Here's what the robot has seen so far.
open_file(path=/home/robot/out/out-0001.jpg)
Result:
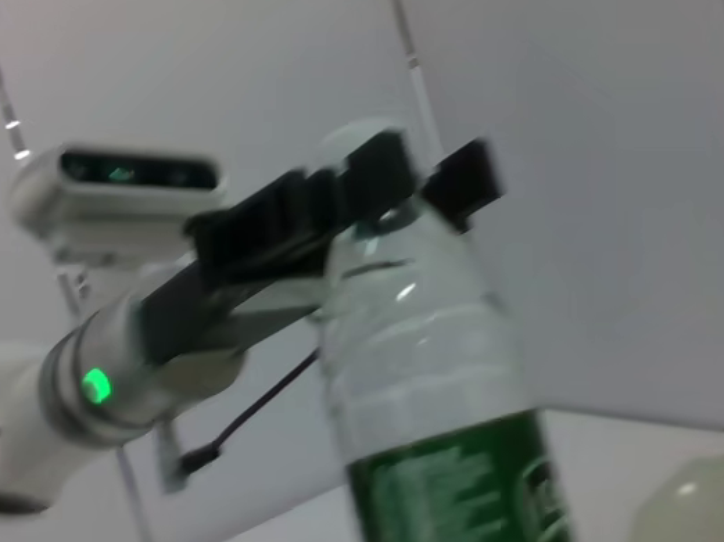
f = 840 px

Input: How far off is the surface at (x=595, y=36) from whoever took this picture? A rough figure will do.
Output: Roughly 67 cm.
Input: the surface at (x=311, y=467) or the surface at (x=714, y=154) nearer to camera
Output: The surface at (x=714, y=154).
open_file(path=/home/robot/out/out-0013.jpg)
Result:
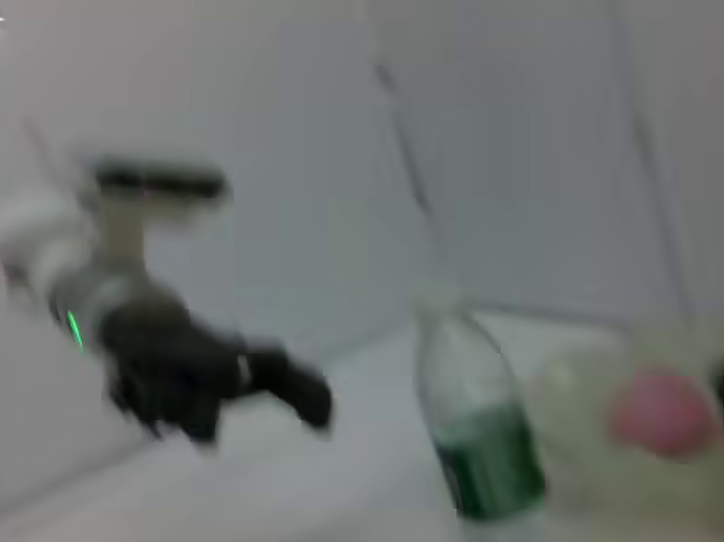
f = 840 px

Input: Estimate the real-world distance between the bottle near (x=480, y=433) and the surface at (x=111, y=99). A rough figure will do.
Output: Roughly 62 cm.
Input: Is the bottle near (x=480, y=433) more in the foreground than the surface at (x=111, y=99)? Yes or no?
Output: Yes.
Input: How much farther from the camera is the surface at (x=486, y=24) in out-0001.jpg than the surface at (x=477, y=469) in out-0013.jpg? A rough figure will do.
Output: 32 cm.
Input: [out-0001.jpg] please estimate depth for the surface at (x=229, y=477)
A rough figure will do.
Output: Roughly 81 cm.
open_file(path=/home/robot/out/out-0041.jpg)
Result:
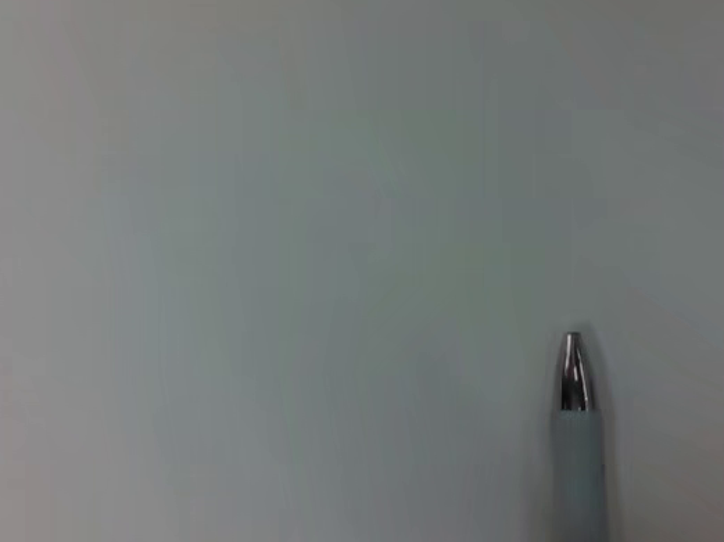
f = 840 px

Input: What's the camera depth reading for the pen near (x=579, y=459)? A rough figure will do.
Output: Roughly 18 cm.
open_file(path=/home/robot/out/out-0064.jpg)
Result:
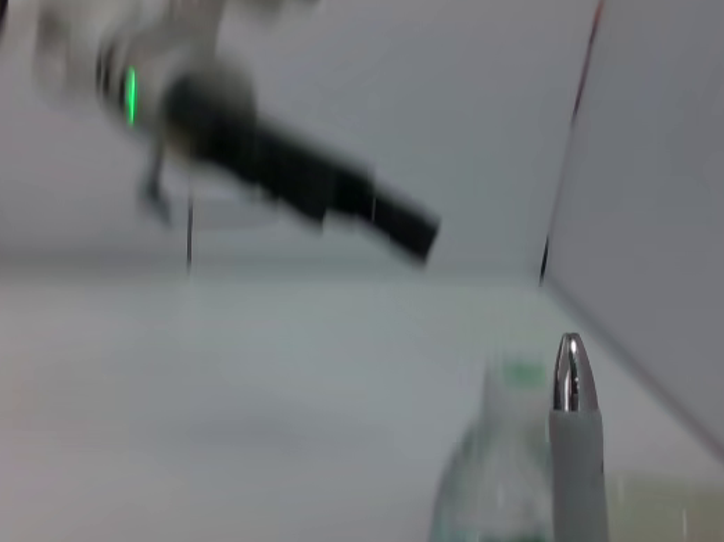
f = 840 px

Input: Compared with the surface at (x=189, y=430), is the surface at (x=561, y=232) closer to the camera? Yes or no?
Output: No.
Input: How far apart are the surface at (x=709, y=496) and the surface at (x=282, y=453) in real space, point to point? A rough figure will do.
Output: Roughly 28 cm.
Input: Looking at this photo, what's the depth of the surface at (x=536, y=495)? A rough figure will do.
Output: Roughly 38 cm.
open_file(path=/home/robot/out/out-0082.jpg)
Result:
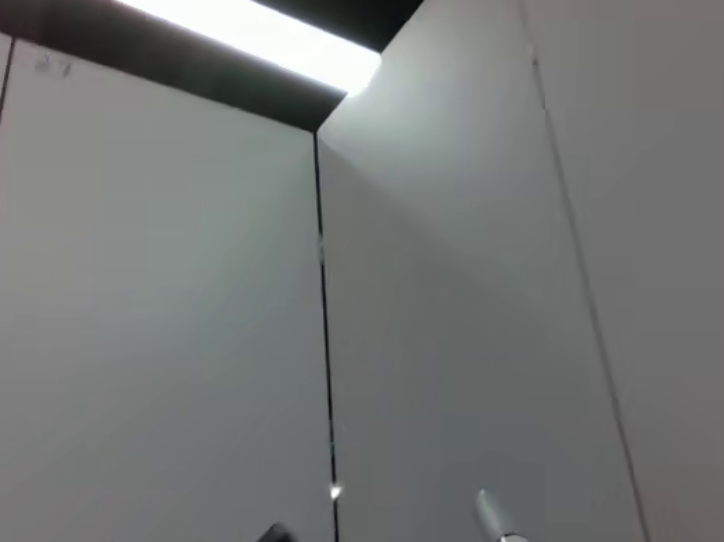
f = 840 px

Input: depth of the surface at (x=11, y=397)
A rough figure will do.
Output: Roughly 80 cm.
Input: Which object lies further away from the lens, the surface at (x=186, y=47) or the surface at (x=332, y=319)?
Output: The surface at (x=186, y=47).
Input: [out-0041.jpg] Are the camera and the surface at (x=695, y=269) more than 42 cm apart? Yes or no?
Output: No.
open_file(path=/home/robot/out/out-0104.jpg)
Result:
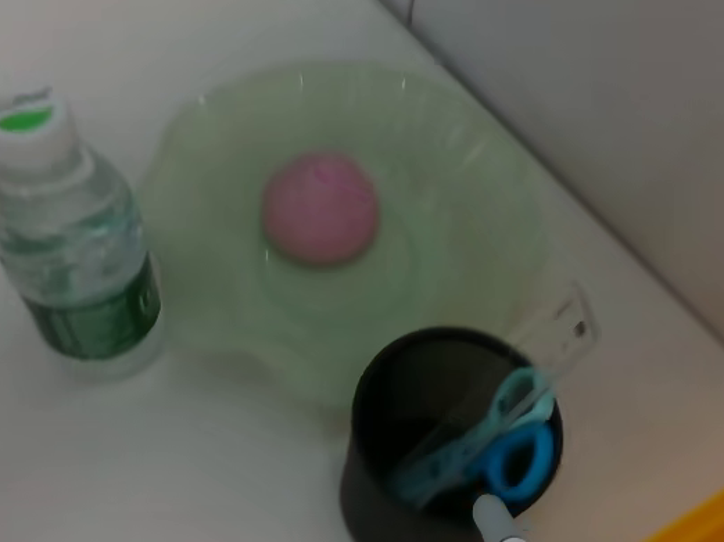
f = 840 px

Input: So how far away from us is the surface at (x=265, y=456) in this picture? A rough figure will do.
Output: Roughly 42 cm.
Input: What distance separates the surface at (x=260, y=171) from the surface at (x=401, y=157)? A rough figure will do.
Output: Roughly 9 cm.
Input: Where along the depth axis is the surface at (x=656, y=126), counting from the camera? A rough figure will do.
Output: Roughly 45 cm.
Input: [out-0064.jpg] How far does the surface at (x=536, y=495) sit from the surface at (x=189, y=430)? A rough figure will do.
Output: Roughly 31 cm.
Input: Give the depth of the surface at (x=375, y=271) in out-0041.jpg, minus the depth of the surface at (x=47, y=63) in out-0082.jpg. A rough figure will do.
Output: -79 cm.
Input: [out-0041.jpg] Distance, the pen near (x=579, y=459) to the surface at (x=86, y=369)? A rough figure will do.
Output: Roughly 10 cm.
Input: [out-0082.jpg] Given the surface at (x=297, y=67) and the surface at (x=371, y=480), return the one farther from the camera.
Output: The surface at (x=297, y=67).
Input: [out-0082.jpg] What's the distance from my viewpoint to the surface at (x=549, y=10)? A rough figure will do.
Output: Roughly 77 cm.
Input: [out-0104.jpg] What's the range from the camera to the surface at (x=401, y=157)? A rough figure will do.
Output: Roughly 50 cm.
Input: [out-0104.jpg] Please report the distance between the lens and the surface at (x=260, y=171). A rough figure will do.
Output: Roughly 48 cm.
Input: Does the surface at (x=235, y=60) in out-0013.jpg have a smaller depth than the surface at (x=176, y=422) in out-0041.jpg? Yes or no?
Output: No.
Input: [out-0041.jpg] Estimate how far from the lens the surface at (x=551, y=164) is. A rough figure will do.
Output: Roughly 18 cm.
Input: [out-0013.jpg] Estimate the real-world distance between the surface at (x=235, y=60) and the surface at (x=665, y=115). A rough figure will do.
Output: Roughly 50 cm.
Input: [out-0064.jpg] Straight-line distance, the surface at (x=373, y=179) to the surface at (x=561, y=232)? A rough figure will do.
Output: Roughly 22 cm.
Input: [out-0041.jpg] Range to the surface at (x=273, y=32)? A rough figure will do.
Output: Roughly 18 cm.
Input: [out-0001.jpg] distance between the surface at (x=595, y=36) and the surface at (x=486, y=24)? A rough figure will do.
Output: Roughly 15 cm.
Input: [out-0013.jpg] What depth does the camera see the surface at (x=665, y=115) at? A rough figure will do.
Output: Roughly 68 cm.
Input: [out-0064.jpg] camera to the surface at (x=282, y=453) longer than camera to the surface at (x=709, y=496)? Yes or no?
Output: Yes.
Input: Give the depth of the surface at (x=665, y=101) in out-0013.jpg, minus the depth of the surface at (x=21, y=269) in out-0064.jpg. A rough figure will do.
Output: -16 cm.
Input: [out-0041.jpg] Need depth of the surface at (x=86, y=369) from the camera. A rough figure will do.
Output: Roughly 18 cm.
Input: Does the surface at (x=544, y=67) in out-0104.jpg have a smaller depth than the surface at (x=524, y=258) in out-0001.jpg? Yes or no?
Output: Yes.
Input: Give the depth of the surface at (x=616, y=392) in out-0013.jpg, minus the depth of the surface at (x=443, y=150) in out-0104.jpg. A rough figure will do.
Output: 10 cm.
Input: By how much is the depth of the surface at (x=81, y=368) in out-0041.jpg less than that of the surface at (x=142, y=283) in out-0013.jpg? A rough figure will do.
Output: 37 cm.
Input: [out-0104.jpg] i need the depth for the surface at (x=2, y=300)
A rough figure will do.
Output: Roughly 45 cm.
